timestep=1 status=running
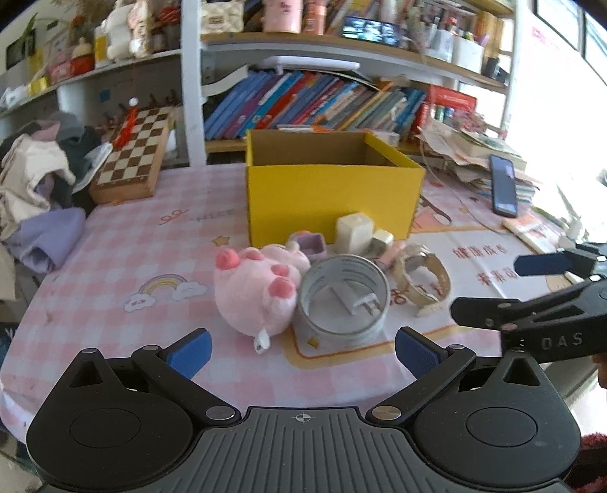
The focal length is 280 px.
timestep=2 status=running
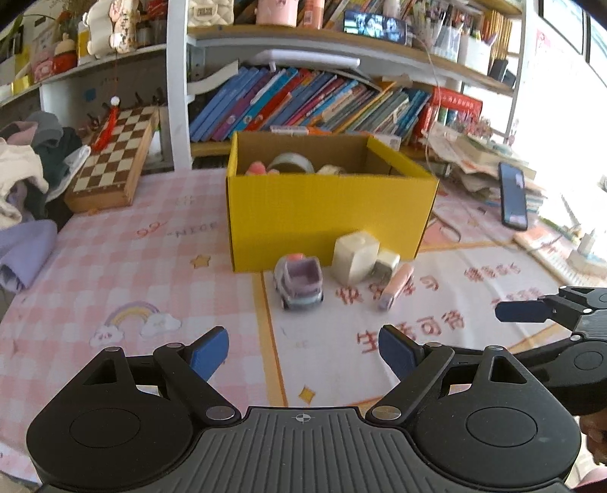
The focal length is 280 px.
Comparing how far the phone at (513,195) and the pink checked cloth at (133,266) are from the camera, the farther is the phone.
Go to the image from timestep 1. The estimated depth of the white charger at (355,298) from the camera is 290 millimetres.
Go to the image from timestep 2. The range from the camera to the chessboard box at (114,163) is 423 millimetres.
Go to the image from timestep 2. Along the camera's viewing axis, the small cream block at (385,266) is 315 millimetres out.
